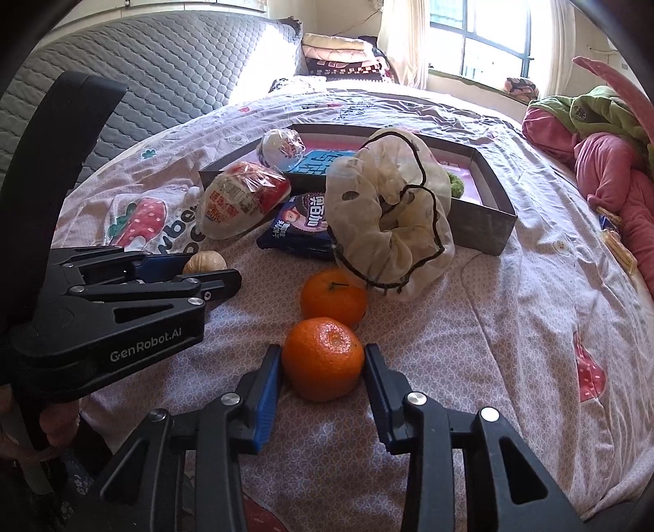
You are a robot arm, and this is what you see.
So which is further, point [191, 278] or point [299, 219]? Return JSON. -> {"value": "point [299, 219]"}
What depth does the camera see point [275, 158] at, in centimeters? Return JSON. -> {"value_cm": 24.1}
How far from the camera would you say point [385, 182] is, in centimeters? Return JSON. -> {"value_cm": 13.8}
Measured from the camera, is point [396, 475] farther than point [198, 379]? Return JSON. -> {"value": false}
